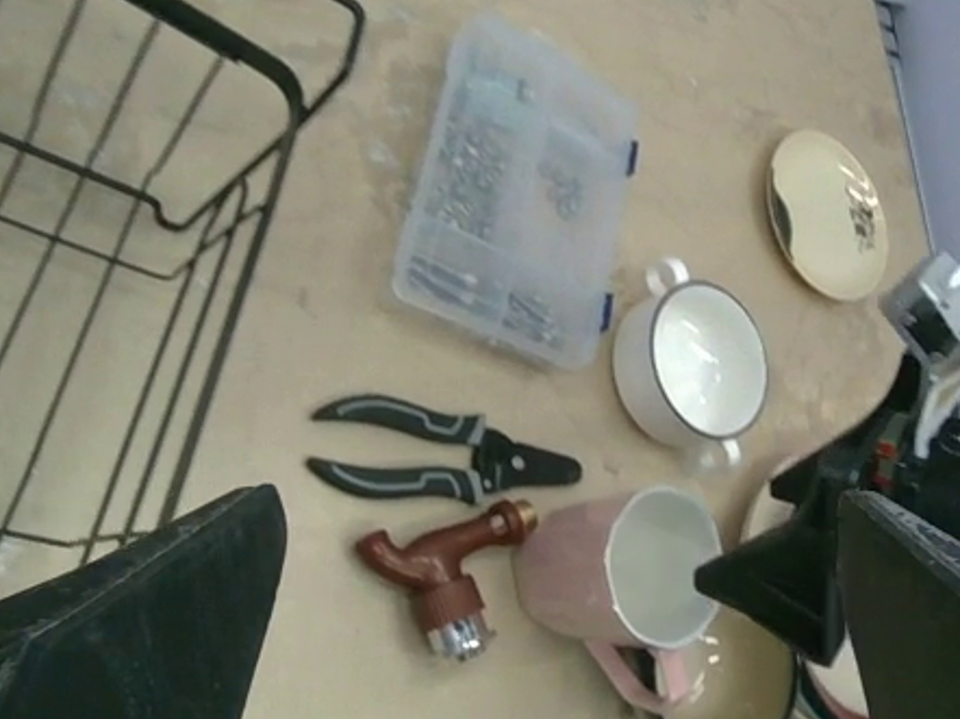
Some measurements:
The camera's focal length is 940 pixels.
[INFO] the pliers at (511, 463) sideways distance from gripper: left 49 mm
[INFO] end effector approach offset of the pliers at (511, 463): 248 mm
